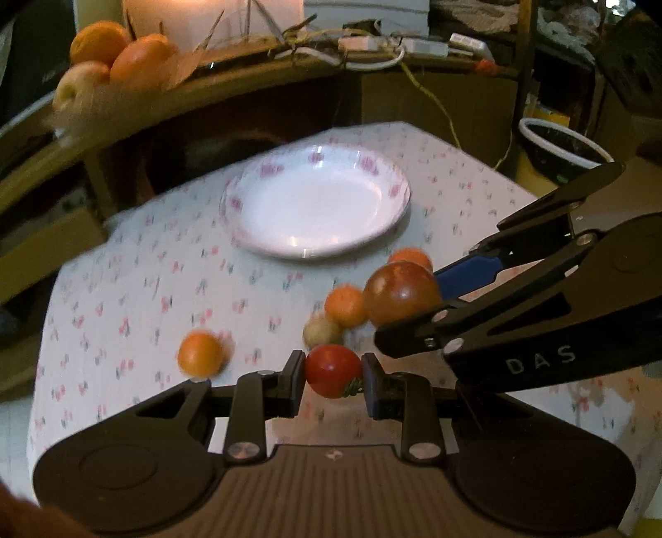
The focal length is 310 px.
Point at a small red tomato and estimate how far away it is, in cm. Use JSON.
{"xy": [333, 370], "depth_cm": 14.2}
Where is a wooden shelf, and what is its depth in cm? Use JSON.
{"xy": [231, 79], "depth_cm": 29.7}
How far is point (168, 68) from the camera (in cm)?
23.8
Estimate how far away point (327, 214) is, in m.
0.293
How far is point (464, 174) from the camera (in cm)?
34.3
